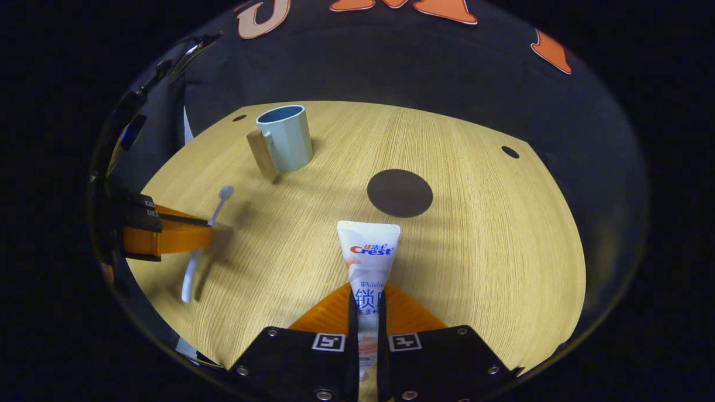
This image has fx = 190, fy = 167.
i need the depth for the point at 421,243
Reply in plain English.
The camera is 192 millimetres from the point at 421,243.

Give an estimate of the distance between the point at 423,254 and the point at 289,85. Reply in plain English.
Looks like 661 millimetres.

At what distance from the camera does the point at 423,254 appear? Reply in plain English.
Close to 183 millimetres.

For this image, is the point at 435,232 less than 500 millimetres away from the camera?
yes

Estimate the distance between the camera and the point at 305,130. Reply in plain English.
About 252 millimetres from the camera.

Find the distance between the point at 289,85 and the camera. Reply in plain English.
It's about 486 millimetres away.

